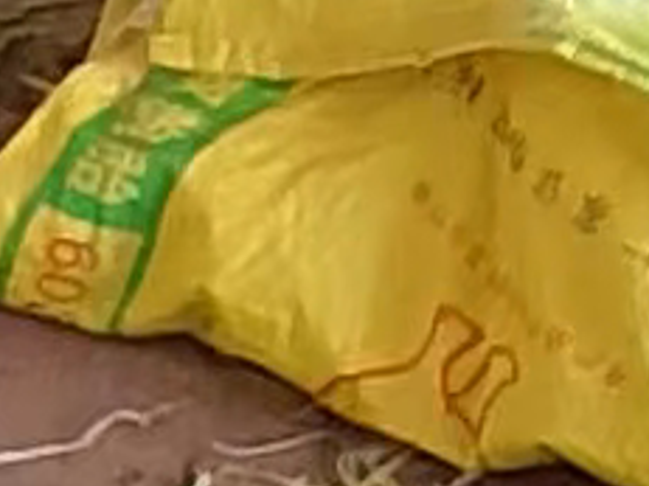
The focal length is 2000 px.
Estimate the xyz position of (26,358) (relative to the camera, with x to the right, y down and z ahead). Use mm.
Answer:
(-162, 63, 1118)

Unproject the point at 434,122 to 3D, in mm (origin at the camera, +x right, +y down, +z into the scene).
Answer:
(58, -64, 1059)

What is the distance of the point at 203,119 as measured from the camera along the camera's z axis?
1.092 meters

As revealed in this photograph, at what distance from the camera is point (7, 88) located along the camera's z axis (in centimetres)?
137.1

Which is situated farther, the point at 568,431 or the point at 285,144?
the point at 285,144

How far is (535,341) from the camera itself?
38.67 inches

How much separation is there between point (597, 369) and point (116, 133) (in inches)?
11.75

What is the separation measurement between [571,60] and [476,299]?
0.131 meters

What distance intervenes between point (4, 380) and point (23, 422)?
0.048 meters

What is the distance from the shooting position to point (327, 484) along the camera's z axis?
39.45 inches

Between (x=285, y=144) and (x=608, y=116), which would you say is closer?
(x=608, y=116)

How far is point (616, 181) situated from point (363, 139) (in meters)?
0.152

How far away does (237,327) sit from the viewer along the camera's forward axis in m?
1.058

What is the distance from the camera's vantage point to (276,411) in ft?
3.469

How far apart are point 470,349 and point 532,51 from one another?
153 millimetres

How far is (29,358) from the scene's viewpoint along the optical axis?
1.119 metres

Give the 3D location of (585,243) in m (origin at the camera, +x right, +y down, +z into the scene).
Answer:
(0.127, 0.000, 0.971)

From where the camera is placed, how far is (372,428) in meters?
1.024

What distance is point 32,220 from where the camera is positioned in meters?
1.095

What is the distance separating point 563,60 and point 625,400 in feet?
0.568
